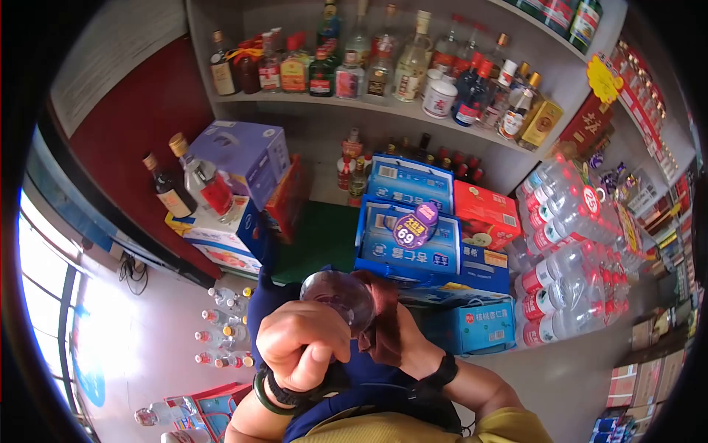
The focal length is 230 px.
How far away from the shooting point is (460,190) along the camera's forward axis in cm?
55.2

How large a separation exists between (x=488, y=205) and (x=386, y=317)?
42.1 cm

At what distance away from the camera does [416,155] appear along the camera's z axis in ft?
2.825

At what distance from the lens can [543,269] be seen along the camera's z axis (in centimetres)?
49.9

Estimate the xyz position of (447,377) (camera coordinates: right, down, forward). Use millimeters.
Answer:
(126, 223, 272)

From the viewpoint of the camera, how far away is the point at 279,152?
0.542 meters

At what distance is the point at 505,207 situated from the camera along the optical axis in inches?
21.22

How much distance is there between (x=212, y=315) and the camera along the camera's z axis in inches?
23.06

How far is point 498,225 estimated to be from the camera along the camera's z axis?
20.30 inches

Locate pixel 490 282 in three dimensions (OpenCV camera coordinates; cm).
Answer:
(35.9, 14.9, 56.3)

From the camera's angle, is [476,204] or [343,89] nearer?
[343,89]

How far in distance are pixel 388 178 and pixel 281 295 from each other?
38.3 cm

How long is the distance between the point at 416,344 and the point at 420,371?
49 millimetres

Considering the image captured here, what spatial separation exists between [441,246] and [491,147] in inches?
20.30

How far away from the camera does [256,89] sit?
477 mm

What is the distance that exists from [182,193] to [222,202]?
12.7 centimetres

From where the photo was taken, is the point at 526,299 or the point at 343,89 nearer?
the point at 343,89

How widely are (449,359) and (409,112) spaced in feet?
1.760

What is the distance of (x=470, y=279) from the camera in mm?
557

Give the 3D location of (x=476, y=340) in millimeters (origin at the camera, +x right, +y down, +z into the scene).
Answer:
(324, 321, 545)
